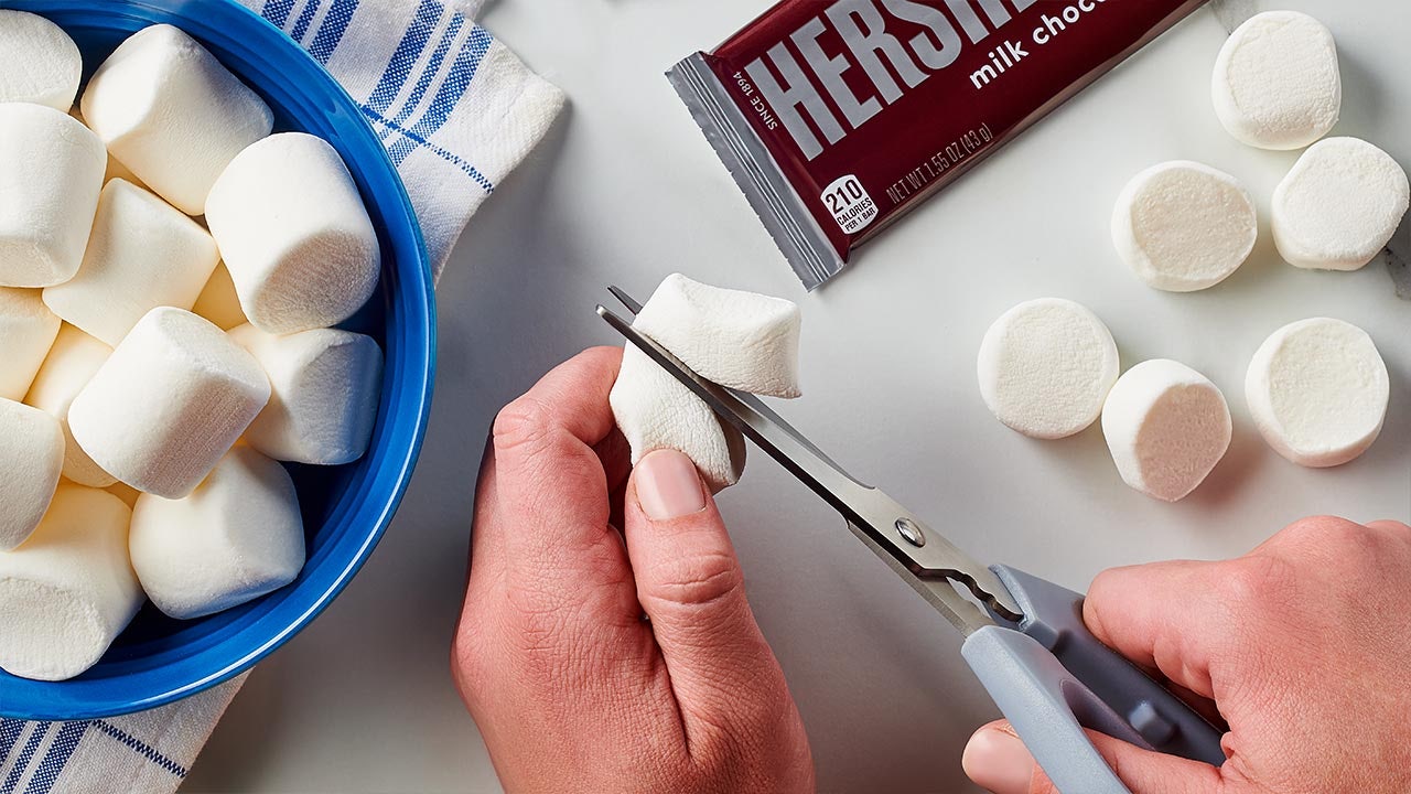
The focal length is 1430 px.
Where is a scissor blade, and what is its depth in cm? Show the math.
Location: (844, 491)
Endpoints: (599, 308), (1018, 618)
Size in pixels = sqrt((1018 - 599)^2 + (618 - 308)^2) = 521 px
Actual size: about 11.0 cm
Distance from the camera = focal length * actual size / size in pixels = 1430 * 11.0 / 521 = 30.2 cm
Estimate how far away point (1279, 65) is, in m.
0.355
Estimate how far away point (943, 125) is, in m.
0.360
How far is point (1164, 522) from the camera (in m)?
0.369
